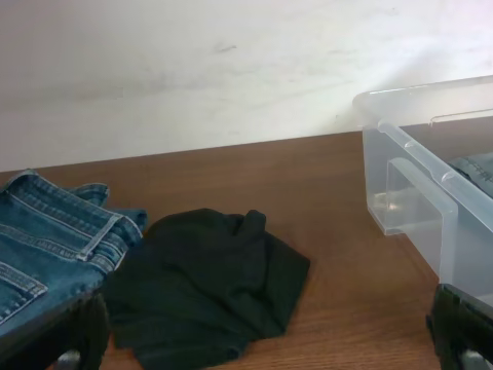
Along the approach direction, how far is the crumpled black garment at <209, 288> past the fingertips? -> 15.1 centimetres from the fingertips.
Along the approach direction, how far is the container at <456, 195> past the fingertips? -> 10.9 centimetres from the fingertips.
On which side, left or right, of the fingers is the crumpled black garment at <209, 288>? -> Left.
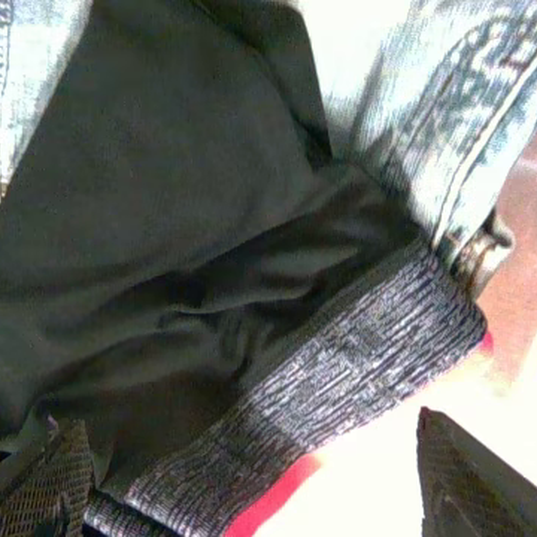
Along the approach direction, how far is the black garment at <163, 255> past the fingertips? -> 12.2 centimetres from the fingertips.
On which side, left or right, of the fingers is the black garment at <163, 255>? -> Left.
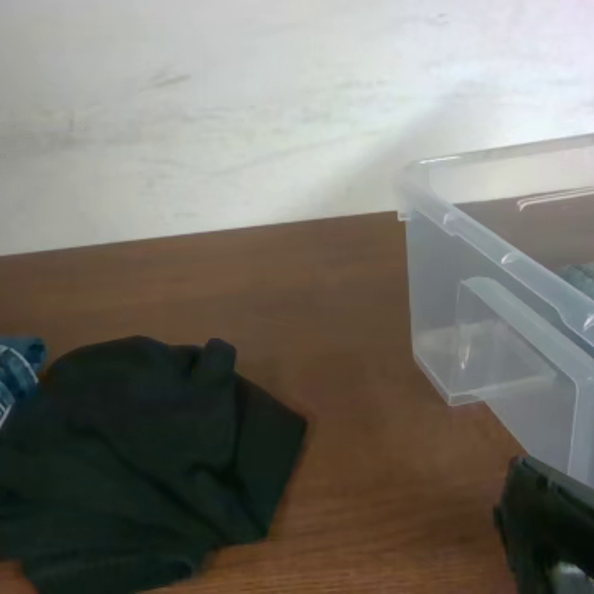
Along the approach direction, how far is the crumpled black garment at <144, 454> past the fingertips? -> 15.6 centimetres from the fingertips.
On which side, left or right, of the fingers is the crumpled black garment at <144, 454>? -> Left.
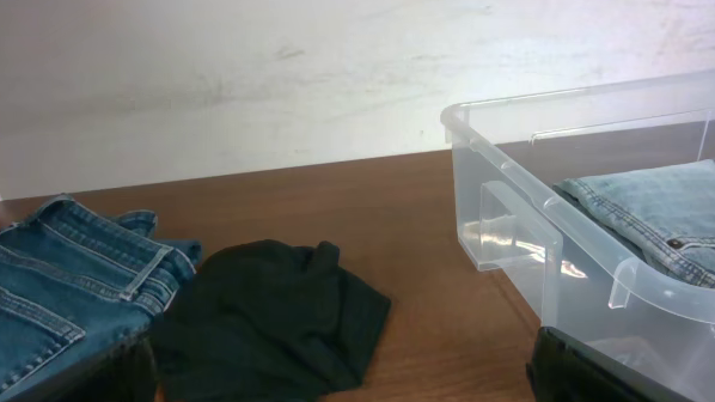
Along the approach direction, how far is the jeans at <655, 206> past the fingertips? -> 23.9 centimetres from the fingertips.
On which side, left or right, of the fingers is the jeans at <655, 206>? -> Right.
